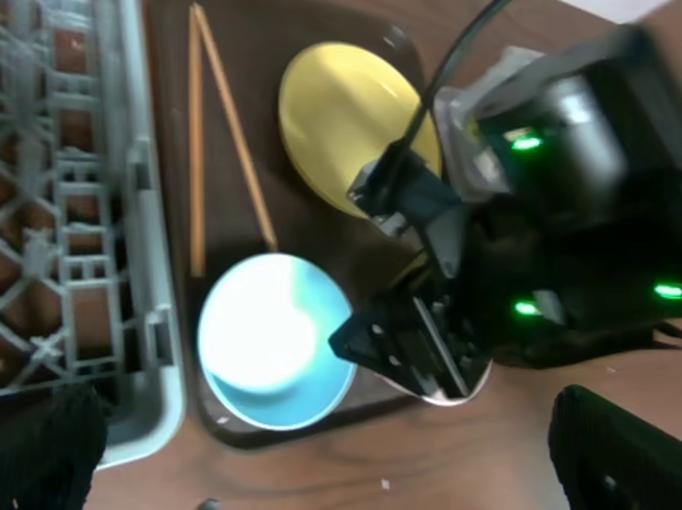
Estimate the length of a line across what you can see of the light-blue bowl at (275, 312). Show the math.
True size ≈ 12.0 cm
Edges: (268, 254), (282, 429)
Apparent size = √((282 − 268)² + (429 − 254)²) = 176 px
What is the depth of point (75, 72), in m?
0.350
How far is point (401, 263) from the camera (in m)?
0.471
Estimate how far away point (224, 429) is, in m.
0.345
